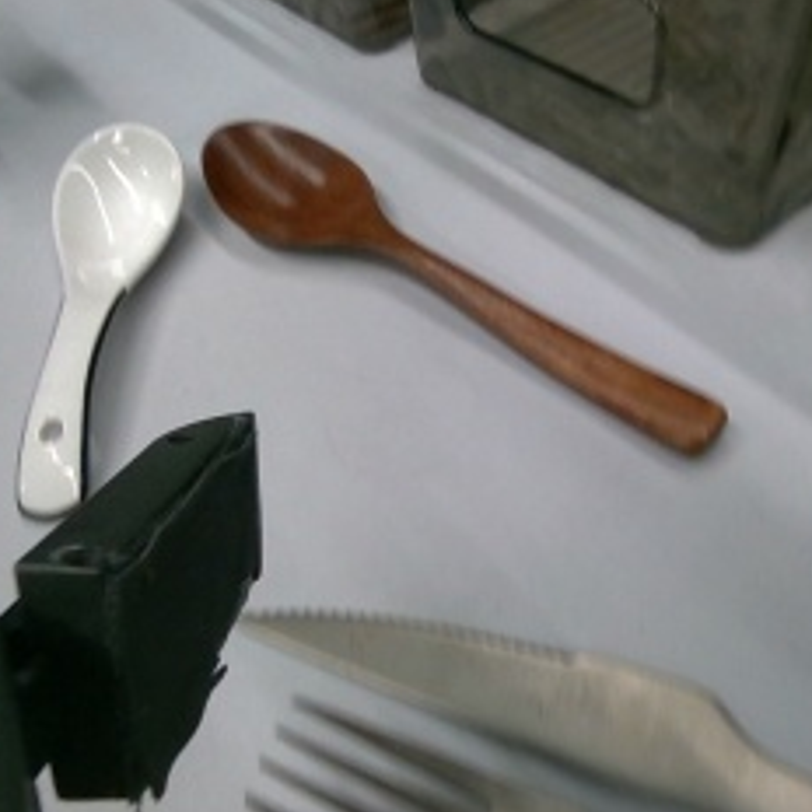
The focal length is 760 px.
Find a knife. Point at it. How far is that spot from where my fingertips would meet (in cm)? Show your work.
Where the fingertips would meet: at (525, 443), depth ≈ 11.2 cm
Knife: at (582, 705), depth ≈ 14.2 cm
Ahead = object depth - fingertip depth = 14.2 - 11.2 = 3.0 cm
Right of the fingertips ≈ 1.3 cm
Down from the fingertips ≈ 5.1 cm
Distance = √(ahead² + right² + down²) = √(3.0² + 1.3² + 5.1²) = 6.1 cm
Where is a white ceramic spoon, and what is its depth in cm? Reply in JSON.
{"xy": [117, 194], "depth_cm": 23.5}
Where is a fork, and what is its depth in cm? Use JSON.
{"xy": [474, 782], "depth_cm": 13.6}
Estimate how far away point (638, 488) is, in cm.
17.0
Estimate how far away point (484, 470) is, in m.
0.177
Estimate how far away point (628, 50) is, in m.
0.270
